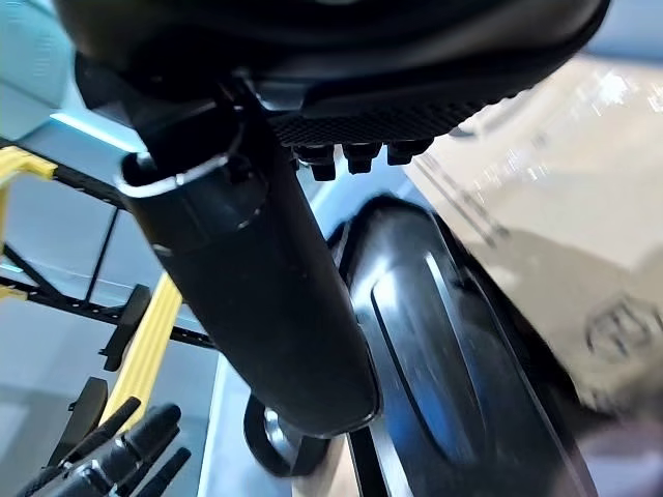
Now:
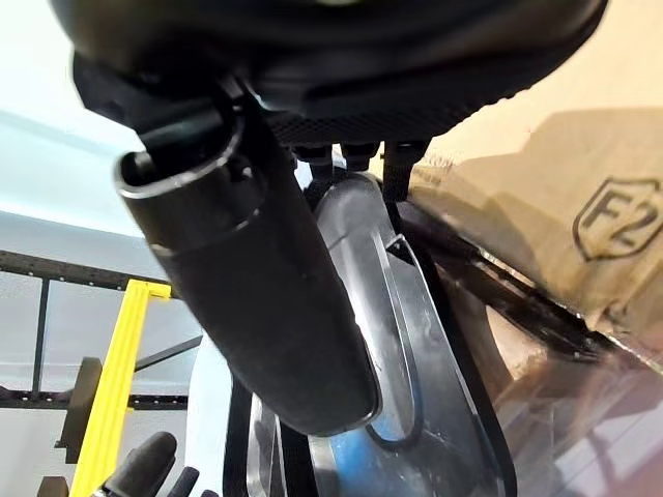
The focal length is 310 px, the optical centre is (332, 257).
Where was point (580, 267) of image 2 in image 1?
[610, 348]
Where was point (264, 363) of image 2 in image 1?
on the gripper
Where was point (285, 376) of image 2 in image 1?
on the gripper
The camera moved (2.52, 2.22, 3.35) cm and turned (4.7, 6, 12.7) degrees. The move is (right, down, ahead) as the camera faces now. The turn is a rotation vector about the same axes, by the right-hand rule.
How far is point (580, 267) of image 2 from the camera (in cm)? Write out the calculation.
Match in image 1: (610, 348)
Lens distortion: small
Without the rotation = (610, 348) rotated by (-4.7, -6, -12.7) degrees = (575, 311)
Disparity in y = 311 - 267 = 44 px
Pixels from centre = 311 - 257 = 54 px
Depth = (focal length * move down - pixels from centre * move ahead) / disparity = (310 * 2.22 - 54 * 3.35) / 44 = (688.2 - 180.9) / 44 = 507.3 / 44 = 11.5 cm
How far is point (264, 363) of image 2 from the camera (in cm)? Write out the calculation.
Match in image 1: it moves with the camera, so can't triangulate
Depth ≈ 7.0 cm
